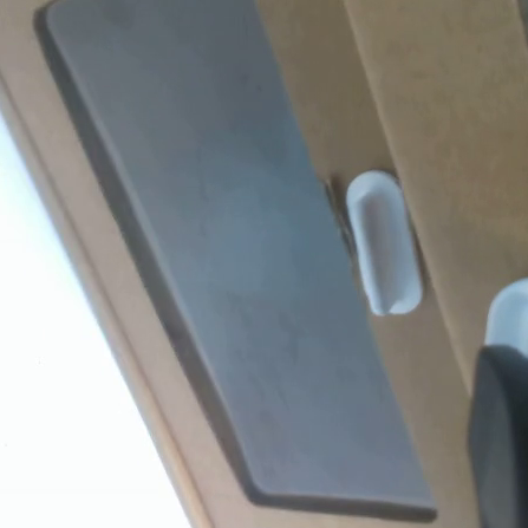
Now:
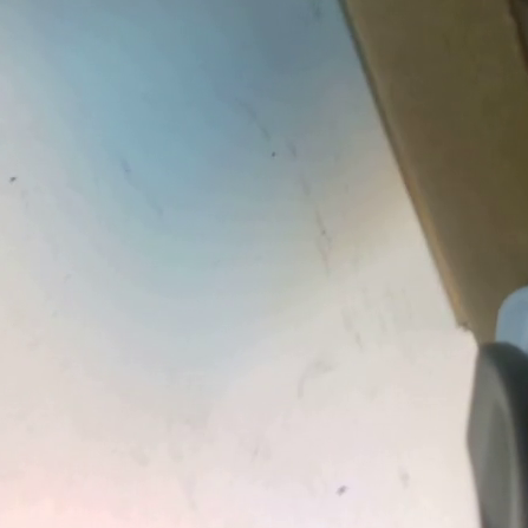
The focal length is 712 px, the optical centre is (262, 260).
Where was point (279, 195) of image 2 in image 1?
out of view
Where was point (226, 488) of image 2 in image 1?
out of view
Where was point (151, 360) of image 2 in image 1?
out of view
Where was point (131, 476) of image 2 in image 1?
out of view
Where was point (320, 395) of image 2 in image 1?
out of view
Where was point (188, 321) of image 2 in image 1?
out of view
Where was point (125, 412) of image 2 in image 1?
out of view
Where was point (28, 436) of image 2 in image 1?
out of view
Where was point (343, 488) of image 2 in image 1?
out of view
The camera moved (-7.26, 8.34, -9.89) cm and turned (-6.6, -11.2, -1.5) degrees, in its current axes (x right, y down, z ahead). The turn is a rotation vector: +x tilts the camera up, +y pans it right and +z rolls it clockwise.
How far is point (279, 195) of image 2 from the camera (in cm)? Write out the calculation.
Match in image 1: out of view, so can't triangulate
Depth ≈ 31.7 cm
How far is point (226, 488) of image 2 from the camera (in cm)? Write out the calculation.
Match in image 1: out of view, so can't triangulate
Depth ≈ 29.0 cm
